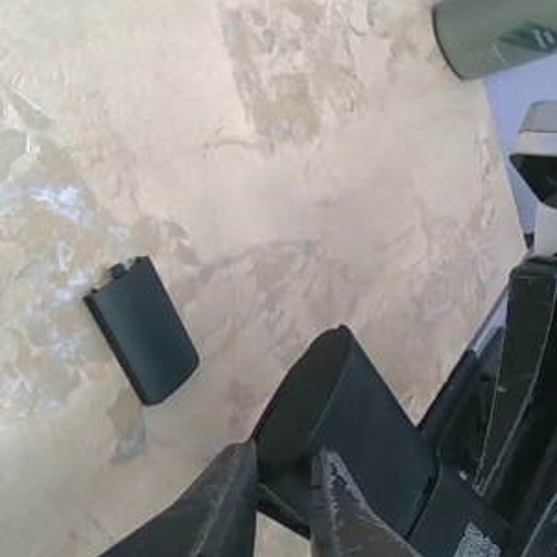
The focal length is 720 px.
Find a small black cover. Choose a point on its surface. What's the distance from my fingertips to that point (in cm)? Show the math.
Where the fingertips would meet: pixel (281, 462), depth ≈ 14.8 cm
Small black cover: pixel (135, 314), depth ≈ 30.4 cm
Ahead = object depth - fingertip depth = 30.4 - 14.8 = 15.6 cm
Right of the fingertips ≈ -7.0 cm
Down from the fingertips ≈ -3.7 cm
Straight-line distance = √(ahead² + right² + down²) = √(15.6² + (-7.0)² + (-3.7)²) = 17.5 cm
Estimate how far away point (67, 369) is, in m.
0.279
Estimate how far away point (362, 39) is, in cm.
50.9
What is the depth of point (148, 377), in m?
0.307
